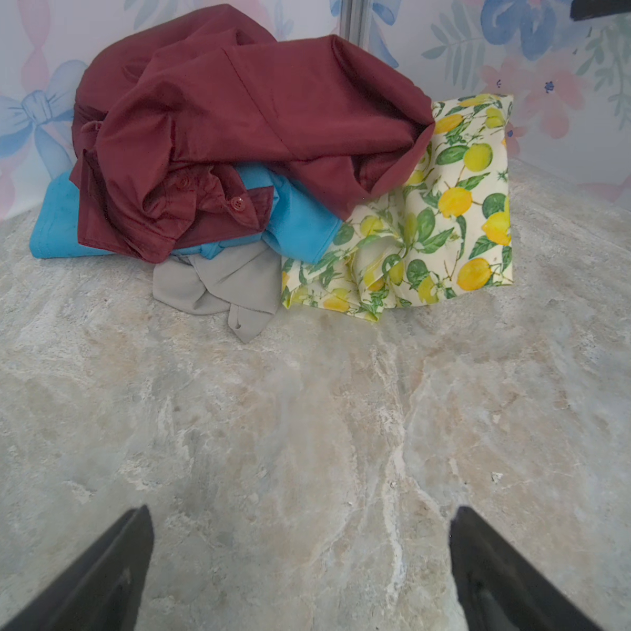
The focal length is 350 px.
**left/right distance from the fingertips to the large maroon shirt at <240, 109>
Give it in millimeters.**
42 millimetres left

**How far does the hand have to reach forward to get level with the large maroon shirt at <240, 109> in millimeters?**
~246 millimetres

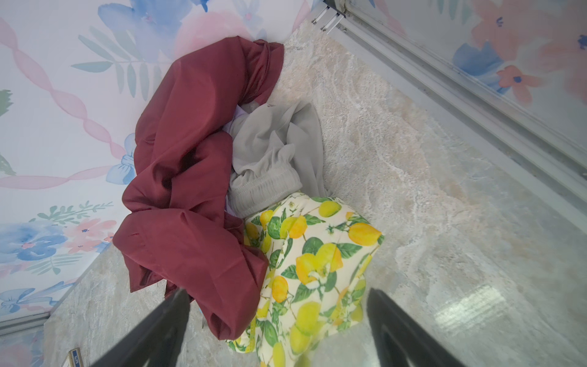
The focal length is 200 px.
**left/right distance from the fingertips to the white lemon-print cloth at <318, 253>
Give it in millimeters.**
34 millimetres right

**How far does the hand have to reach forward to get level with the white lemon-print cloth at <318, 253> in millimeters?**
~62 millimetres

